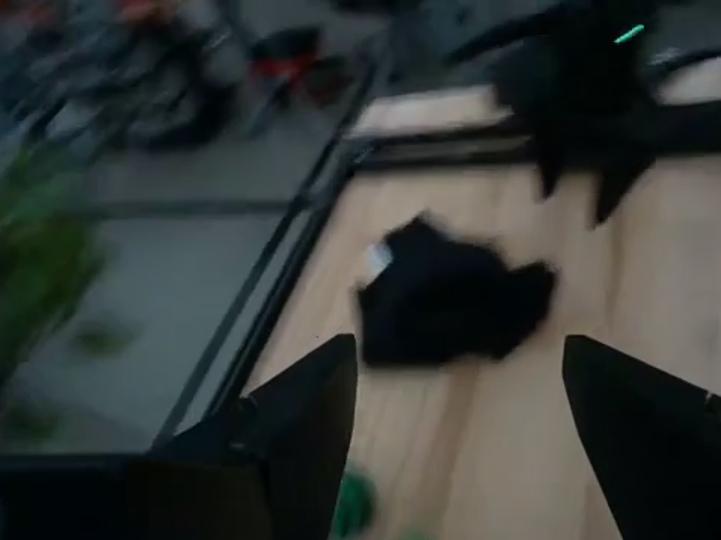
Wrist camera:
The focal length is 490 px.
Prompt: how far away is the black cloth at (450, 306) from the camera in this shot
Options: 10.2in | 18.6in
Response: 18.6in

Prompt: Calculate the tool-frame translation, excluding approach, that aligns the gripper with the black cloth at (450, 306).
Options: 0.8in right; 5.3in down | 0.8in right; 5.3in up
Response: 0.8in right; 5.3in down

